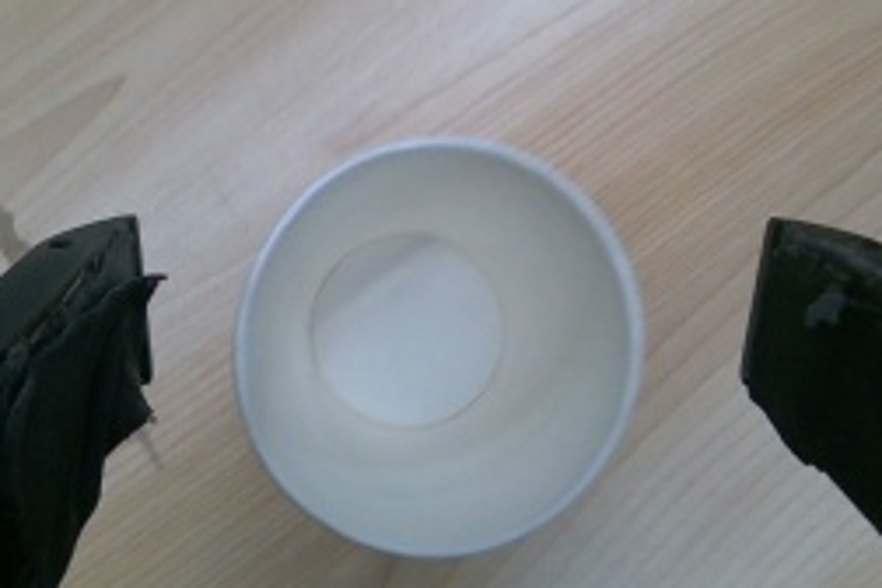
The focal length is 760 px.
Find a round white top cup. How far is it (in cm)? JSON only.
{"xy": [439, 320], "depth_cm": 21.2}
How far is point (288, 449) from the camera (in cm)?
14.3
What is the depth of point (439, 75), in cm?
21.9
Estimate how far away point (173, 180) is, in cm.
21.5
